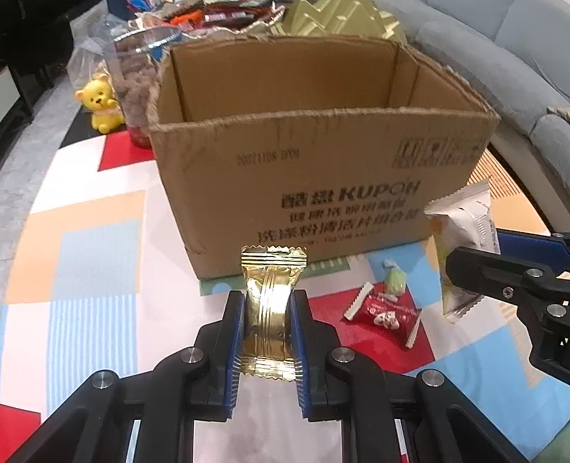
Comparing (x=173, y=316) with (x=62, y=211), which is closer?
(x=173, y=316)

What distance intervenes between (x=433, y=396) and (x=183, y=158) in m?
0.139

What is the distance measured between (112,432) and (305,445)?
0.559 feet

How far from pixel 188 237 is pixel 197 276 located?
0.056 meters

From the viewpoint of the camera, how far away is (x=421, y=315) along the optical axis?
0.766ft

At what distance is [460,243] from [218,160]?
122 mm

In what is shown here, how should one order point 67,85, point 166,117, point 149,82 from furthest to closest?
point 67,85, point 149,82, point 166,117

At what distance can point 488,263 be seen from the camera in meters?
0.101

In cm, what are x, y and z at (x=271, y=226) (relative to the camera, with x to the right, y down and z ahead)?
(-0.9, -0.3, 19.5)

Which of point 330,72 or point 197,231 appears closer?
point 197,231

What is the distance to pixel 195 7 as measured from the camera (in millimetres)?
420

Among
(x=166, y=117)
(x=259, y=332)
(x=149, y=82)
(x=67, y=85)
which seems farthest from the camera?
(x=67, y=85)

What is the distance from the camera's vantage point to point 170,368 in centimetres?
7.0

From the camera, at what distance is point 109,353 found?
0.198 m

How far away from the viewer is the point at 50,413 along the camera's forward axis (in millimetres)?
155

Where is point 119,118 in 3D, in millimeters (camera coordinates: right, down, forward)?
(-242, -167, 363)

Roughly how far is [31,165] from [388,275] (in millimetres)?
1372

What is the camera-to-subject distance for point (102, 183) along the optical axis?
0.305 meters

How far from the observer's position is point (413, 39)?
1039mm

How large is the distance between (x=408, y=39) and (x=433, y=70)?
1.232 meters

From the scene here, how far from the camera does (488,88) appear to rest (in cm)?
73.6

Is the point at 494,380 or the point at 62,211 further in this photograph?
the point at 62,211

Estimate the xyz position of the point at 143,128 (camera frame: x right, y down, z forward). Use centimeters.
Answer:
(-17.3, -12.7, 31.7)
